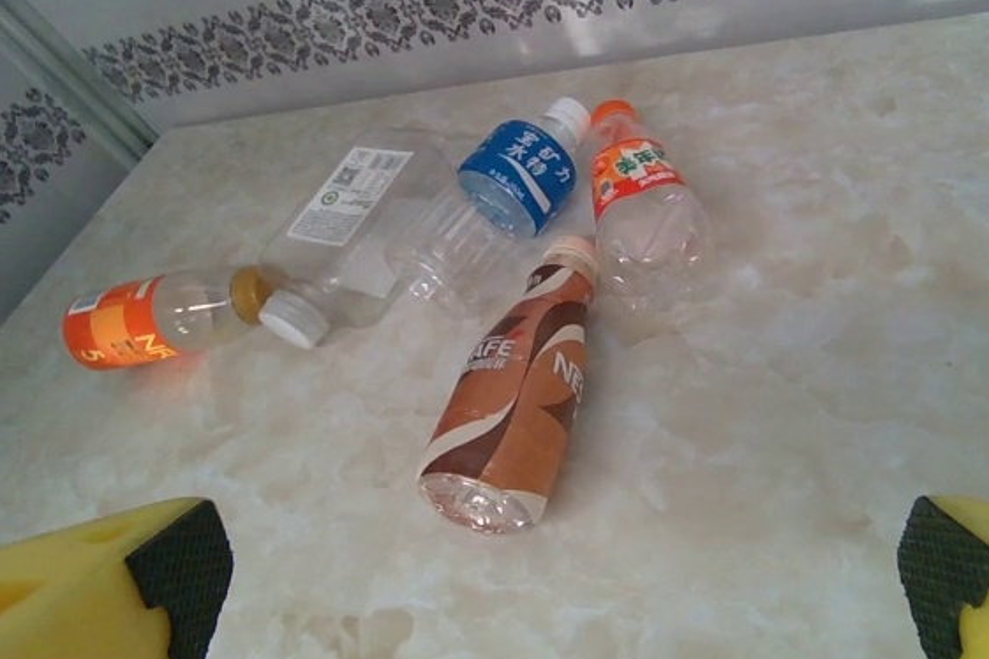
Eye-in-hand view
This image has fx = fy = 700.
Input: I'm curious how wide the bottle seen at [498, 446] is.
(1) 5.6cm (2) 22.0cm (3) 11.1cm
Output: 1
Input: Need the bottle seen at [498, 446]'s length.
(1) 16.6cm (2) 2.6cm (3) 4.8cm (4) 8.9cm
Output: 1
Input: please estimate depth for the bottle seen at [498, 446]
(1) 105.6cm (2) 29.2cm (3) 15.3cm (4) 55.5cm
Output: 2
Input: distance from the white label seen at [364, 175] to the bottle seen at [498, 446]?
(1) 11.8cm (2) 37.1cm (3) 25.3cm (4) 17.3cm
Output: 3
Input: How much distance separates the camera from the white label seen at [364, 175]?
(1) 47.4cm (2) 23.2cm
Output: 1
